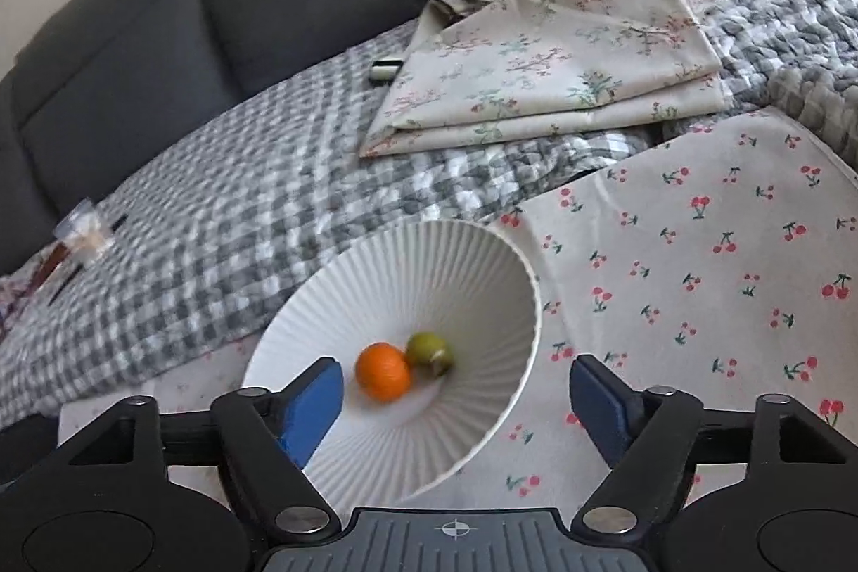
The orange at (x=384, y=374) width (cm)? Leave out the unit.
3.4

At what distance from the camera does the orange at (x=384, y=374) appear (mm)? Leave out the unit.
321

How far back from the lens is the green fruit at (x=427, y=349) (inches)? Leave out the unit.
12.9

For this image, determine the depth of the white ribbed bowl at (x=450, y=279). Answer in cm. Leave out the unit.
35.3

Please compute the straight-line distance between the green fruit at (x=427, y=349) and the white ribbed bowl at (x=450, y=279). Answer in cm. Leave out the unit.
5.1

